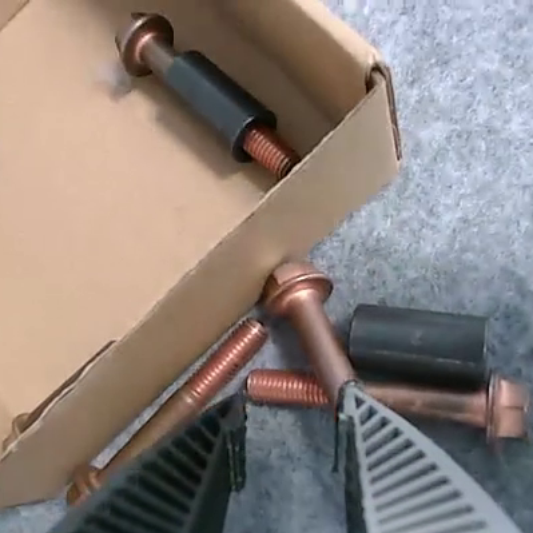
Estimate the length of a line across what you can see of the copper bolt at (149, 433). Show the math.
Real span: about 7.5 cm
Edge pixels: (71, 504), (265, 328)
Span in the image = sqrt((265 - 71)^2 + (504 - 328)^2) = 262 px
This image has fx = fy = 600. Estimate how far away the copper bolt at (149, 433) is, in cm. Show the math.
Distance from the camera = focal length * real span / span in the image = 600 * 7.5 / 262 = 17.2 cm
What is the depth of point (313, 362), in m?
0.16
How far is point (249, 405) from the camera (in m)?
0.18
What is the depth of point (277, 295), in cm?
16.7
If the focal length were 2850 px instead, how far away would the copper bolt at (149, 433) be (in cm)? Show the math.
Distance from the camera = focal length * real span / span in the image = 2850 * 7.5 / 262 = 81.6 cm
